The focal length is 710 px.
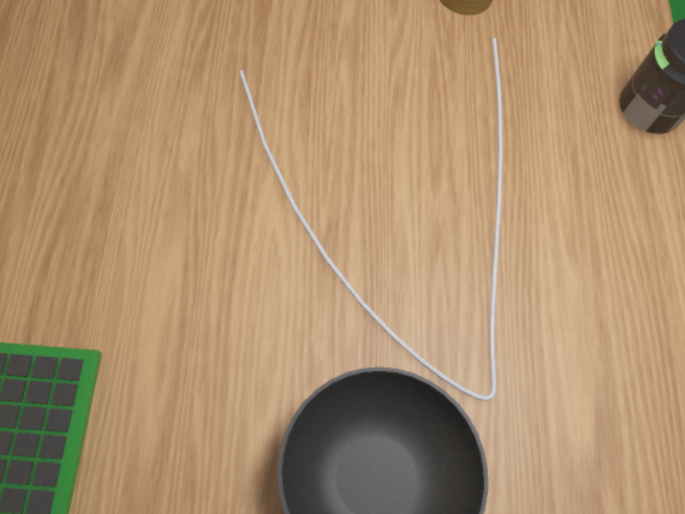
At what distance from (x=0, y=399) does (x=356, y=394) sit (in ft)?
0.860

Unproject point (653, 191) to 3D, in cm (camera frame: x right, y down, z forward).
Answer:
(28.7, -6.1, 65.9)

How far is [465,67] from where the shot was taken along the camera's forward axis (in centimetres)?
69.9

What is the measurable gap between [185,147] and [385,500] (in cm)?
34.6

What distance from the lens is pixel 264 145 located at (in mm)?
640

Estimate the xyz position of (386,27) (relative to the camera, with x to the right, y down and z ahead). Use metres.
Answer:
(0.044, -0.232, 0.712)

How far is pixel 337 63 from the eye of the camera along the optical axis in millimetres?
689

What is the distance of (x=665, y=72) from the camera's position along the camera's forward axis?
616 mm

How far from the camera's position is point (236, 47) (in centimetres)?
68.7

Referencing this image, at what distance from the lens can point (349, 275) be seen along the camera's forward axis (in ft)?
1.969

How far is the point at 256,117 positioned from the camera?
65.2 centimetres

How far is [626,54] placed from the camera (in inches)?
28.45
